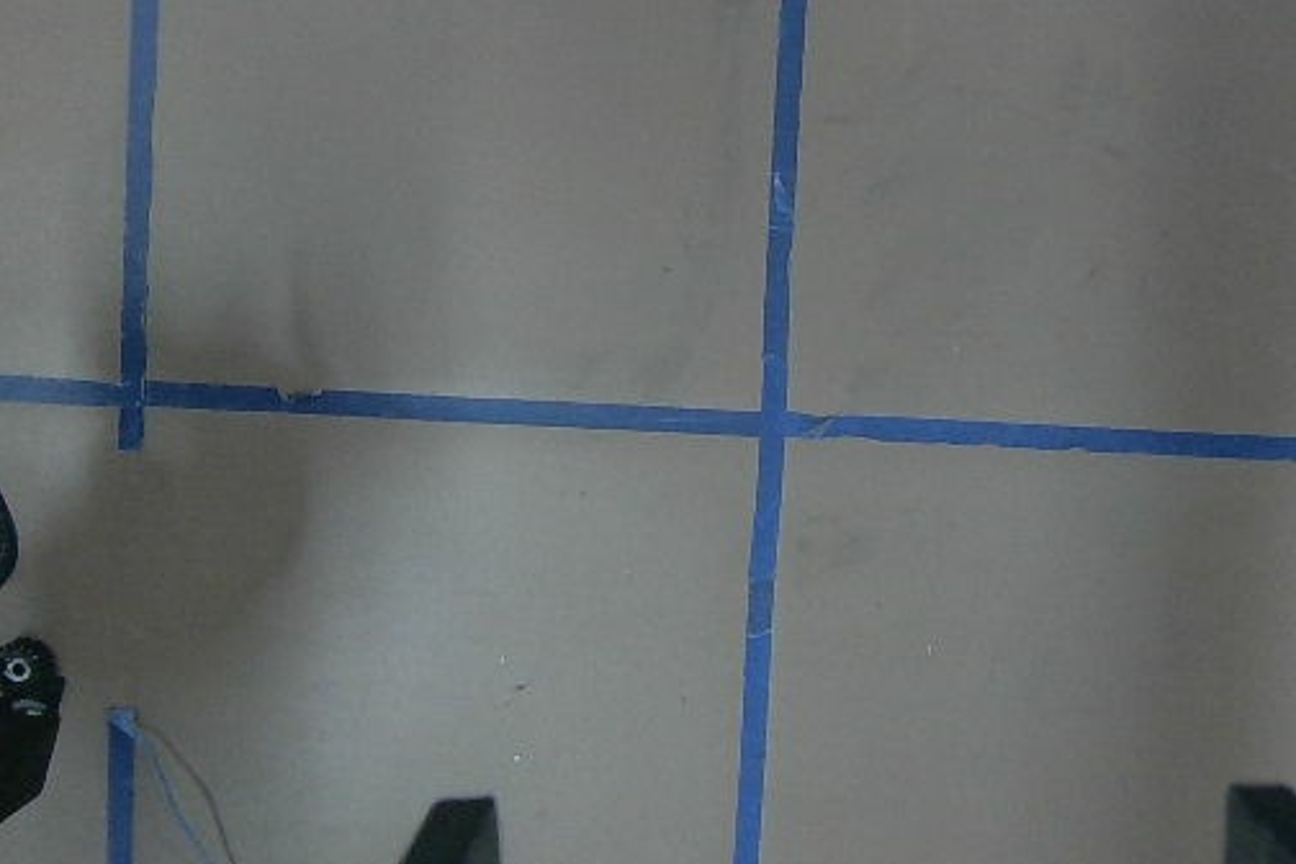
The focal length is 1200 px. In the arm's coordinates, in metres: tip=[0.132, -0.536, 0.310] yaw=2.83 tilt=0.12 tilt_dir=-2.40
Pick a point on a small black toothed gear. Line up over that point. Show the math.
Small black toothed gear: at (21, 664)
Spot straight below the gripper: (754, 529)
Gap right in the picture ≈ -0.282 m
Gap up in the picture ≈ -0.042 m
Picture right, in the arm's axes = (cos(yaw), sin(yaw)) = (cos(2.83), sin(2.83)) = (-0.952, 0.307)
Picture up, in the arm's axes = (-sin(yaw), cos(yaw)) = (-0.307, -0.952)
Move = gap right × picture right + gap up × picture up = -0.282 × (-0.952, 0.307) + (-0.042) × (-0.307, -0.952) = (0.281, -0.047) m
New position = tip + move = (0.132, -0.536) + (0.281, -0.047) = (0.413, -0.583) m
Distance to move = √(0.281² + (-0.047)²) = 0.285 m
Lined up to begin with (within 0.02 m)? 0.285 ≥ 0.02, so no
